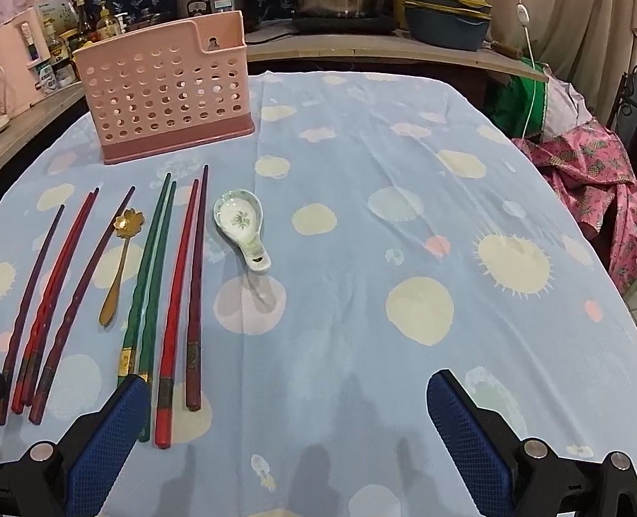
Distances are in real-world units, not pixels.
Checking: how far is pixel 21,408 from pixel 4,154? -> I'd say 17.3 inches.
How far into the scene is pixel 462,458, counting from the camera? -> Its depth is about 3.3 inches.
between pixel 201,245 and pixel 4,154 which is further from camera -> Pixel 4,154, by depth.
